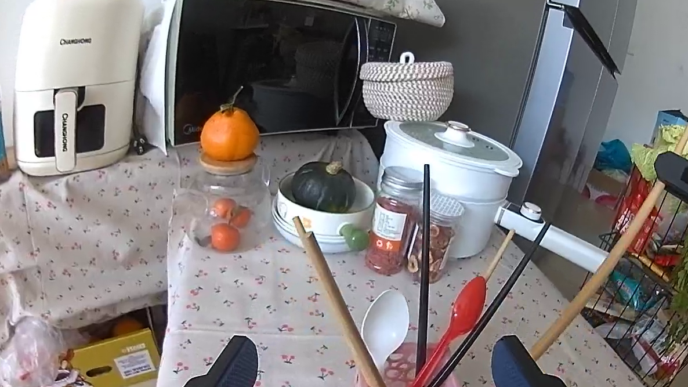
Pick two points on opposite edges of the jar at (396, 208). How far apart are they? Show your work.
Real size ≈ 15.9 cm
Edges: (385, 274), (404, 168)
Size in the image = sqrt((404 - 385)^2 + (274 - 168)^2) = 108 px
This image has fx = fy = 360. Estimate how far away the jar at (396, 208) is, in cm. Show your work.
Distance = focal length * real size / size in the image = 360 * 15.9 / 108 = 53.0 cm
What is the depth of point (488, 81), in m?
0.752
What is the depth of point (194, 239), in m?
0.488
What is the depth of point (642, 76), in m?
2.305
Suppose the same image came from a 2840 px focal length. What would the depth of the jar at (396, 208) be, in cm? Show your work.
Distance = focal length * real size / size in the image = 2840 * 15.9 / 108 = 418.1 cm
